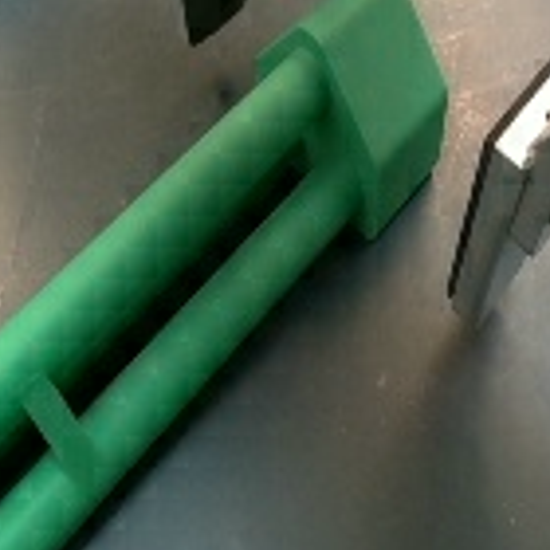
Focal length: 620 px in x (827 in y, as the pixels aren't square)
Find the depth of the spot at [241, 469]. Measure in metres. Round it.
Its depth is about 0.12 m.
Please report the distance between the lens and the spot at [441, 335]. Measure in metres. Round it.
I'd estimate 0.13 m.
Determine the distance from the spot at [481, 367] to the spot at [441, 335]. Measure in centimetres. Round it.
~1 cm
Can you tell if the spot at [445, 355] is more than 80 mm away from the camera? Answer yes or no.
Yes
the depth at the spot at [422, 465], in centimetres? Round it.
Looks like 12 cm.
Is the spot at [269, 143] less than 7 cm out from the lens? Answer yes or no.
No
